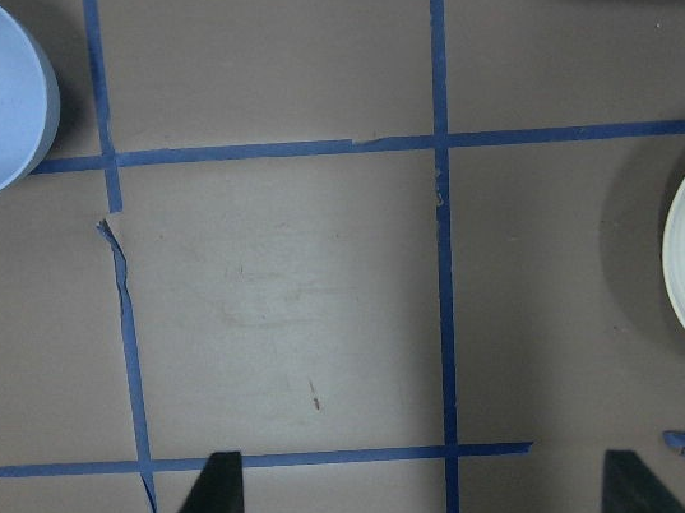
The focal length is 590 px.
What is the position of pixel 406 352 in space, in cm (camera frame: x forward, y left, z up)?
(44.9, -4.9, -7.3)

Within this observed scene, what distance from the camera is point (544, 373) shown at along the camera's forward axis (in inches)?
17.57

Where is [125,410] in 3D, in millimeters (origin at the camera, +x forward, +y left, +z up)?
(467, 168, -119)

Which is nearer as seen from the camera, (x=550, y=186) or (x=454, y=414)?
(x=550, y=186)

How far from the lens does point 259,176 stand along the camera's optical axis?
0.433 m

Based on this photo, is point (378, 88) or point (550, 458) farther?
point (550, 458)

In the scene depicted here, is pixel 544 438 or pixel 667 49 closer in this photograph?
pixel 667 49

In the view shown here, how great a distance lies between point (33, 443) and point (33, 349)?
0.077m

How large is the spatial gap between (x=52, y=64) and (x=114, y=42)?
0.047m

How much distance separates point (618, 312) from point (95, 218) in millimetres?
395

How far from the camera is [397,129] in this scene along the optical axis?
42.3 centimetres

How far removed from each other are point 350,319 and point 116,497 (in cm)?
23.6

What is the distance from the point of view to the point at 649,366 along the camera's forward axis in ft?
1.447

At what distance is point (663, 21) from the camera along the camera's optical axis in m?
0.401

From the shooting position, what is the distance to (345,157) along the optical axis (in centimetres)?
42.8

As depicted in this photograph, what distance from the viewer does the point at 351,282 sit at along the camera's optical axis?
442 mm

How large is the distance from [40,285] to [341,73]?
0.897ft

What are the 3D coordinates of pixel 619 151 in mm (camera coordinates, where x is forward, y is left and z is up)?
(417, -199, 76)

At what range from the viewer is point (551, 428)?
45.3cm

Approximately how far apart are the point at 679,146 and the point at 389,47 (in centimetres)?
22.0

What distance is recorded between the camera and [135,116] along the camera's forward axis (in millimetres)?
431
